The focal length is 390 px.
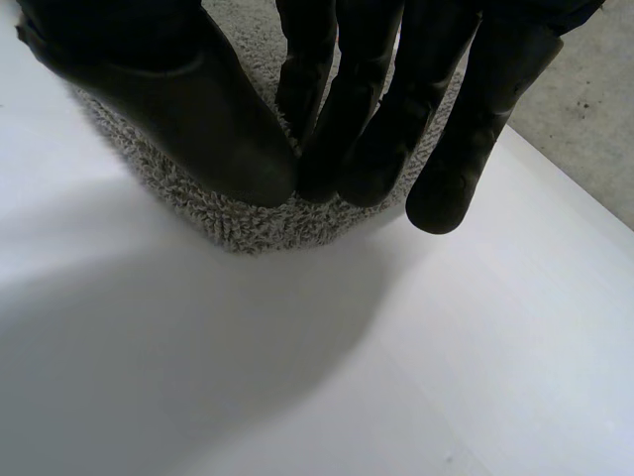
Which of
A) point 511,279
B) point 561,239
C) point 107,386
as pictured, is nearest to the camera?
point 107,386

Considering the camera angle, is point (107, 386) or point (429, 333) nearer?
point (107, 386)

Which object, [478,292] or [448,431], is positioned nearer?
[448,431]

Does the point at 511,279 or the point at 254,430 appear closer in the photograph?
the point at 254,430

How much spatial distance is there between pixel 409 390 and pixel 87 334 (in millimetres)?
97

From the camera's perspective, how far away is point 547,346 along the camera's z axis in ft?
0.61

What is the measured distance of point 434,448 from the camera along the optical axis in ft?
0.38

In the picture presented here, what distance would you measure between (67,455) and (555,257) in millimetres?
297

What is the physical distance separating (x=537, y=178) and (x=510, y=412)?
0.35 meters

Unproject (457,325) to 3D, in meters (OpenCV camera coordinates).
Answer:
(0.060, 0.038, 0.162)

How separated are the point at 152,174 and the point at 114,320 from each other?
5.3 centimetres

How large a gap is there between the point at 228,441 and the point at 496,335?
128 millimetres

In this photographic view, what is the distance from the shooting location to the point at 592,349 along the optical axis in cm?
20.7

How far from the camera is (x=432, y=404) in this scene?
0.417 feet

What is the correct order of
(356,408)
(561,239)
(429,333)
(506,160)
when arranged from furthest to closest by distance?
(506,160) > (561,239) > (429,333) > (356,408)

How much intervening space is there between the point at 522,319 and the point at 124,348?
0.18 metres

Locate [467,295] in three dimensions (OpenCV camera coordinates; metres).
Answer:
(0.072, 0.028, 0.182)

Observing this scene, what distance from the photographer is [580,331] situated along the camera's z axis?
21.4 cm

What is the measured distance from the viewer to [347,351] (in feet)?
0.42

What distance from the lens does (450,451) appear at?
11.8 cm

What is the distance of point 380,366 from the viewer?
0.425 ft

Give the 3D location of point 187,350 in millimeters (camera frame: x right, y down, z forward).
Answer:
(-33, 31, 104)

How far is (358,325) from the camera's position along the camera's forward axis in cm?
13.7
